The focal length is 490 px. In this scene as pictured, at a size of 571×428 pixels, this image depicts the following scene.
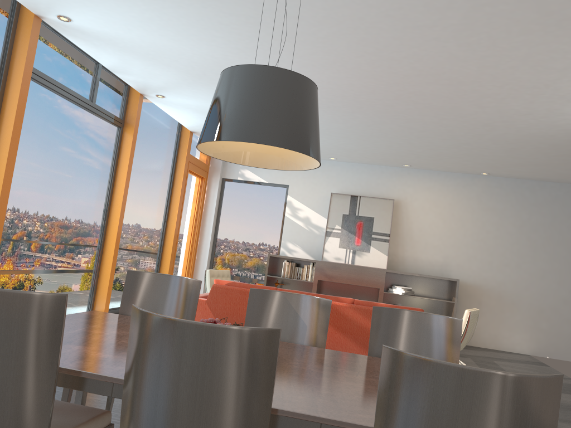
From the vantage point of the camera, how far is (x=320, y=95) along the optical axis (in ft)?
19.6

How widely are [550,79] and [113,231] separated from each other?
548cm

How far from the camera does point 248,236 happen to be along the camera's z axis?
9980mm

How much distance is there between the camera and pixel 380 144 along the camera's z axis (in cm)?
798

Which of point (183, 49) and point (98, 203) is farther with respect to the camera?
point (98, 203)

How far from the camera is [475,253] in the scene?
9136mm

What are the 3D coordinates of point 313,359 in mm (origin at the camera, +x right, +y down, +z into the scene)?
(130, 707, 2337)

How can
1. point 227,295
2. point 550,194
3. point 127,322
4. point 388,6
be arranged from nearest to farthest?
point 127,322 < point 388,6 < point 227,295 < point 550,194

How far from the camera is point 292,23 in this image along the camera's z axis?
4.22 m

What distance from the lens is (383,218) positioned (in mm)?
9295

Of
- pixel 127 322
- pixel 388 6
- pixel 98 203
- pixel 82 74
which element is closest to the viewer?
pixel 127 322

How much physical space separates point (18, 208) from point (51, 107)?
1168 mm

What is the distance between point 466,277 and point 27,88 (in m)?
7.66

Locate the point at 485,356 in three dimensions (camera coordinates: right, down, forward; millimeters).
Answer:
(3207, 2355, 7933)

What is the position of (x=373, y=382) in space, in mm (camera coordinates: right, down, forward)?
(364, 710, 2037)

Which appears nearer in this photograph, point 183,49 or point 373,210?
point 183,49

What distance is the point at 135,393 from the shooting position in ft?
4.74

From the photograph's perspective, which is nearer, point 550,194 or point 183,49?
point 183,49

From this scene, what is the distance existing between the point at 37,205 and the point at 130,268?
2.44 m

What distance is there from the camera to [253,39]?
4.66 m

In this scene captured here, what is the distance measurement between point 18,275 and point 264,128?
14.3 ft

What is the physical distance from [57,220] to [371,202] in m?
5.64

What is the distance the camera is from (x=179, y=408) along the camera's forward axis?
1.37 m
